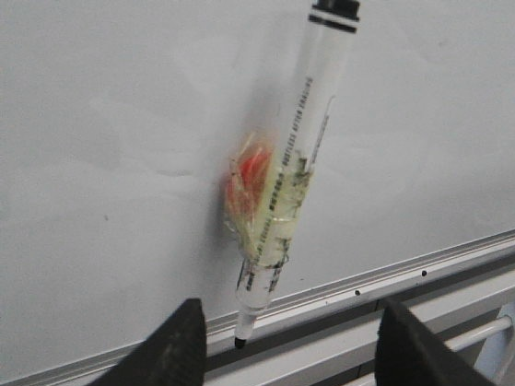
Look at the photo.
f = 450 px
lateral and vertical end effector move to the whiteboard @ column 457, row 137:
Right: 3.0 inches / up: 1.1 inches.
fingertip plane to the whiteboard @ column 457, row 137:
4.2 inches.
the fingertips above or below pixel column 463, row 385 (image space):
Above.
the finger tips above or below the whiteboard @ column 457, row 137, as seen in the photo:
Below.
